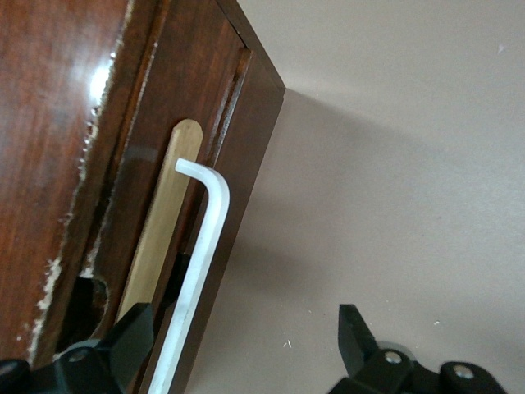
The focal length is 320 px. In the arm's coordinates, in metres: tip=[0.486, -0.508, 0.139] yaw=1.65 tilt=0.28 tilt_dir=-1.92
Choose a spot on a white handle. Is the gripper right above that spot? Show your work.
White handle: pixel (198, 272)
Spot straight below the gripper: (293, 268)
Gap right in the image: about -0.024 m
Gap up in the image: about 0.025 m
Image right, in the arm's axes = (cos(yaw), sin(yaw)) = (cos(1.65), sin(1.65)) = (-0.079, 0.997)
Image up, in the arm's axes = (-sin(yaw), cos(yaw)) = (-0.997, -0.079)
Move = gap right * image right + gap up * image up = -0.024 * (-0.079, 0.997) + 0.025 * (-0.997, -0.079) = (-0.023, -0.026) m
Target = tip + move = (0.486, -0.508) + (-0.023, -0.026) = (0.463, -0.534) m
Distance to move = sqrt((-0.023)^2 + (-0.026)^2) = 0.035 m
Lined up (within 0.02 m)? 0.035 >= 0.02, so no
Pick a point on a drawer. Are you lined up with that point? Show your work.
Drawer: pixel (179, 82)
Spot straight below the gripper: (293, 268)
Gap right in the image: about -0.024 m
Gap up in the image: about 0.119 m
Image right, in the arm's axes = (cos(yaw), sin(yaw)) = (cos(1.65), sin(1.65)) = (-0.079, 0.997)
Image up, in the arm's axes = (-sin(yaw), cos(yaw)) = (-0.997, -0.079)
Move = gap right * image right + gap up * image up = -0.024 * (-0.079, 0.997) + 0.119 * (-0.997, -0.079) = (-0.117, -0.033) m
Target = tip + move = (0.486, -0.508) + (-0.117, -0.033) = (0.369, -0.541) m
Distance to move = sqrt((-0.117)^2 + (-0.033)^2) = 0.122 m
Lined up (within 0.02 m)? 0.122 >= 0.02, so no
